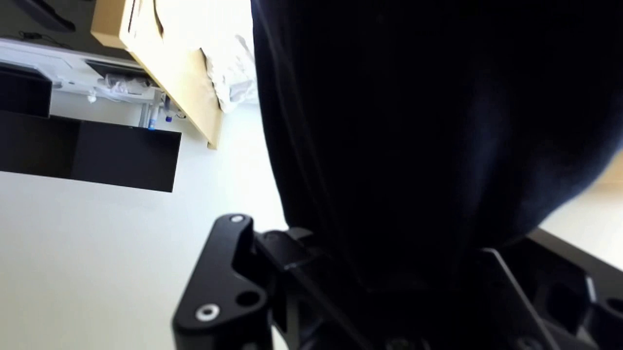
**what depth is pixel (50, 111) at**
Approximately 2.2 m.

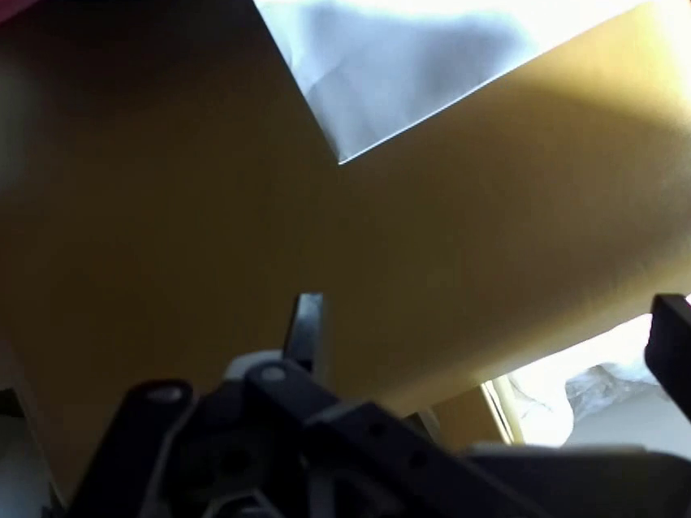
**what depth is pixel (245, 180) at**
Approximately 0.4 m.

